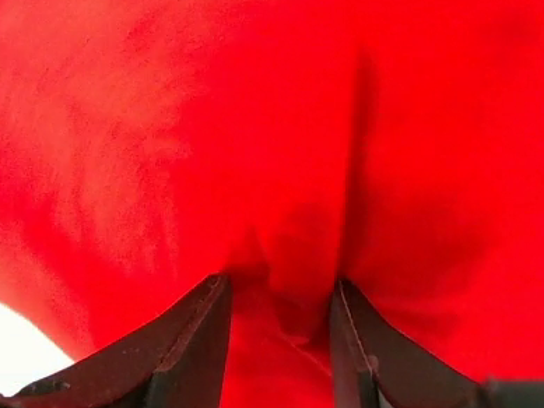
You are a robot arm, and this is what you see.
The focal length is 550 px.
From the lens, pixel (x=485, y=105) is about 5 inches away.
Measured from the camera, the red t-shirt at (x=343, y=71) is 5 inches away.
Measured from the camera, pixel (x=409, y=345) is 4 inches away.
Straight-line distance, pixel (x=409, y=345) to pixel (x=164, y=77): 3 inches.
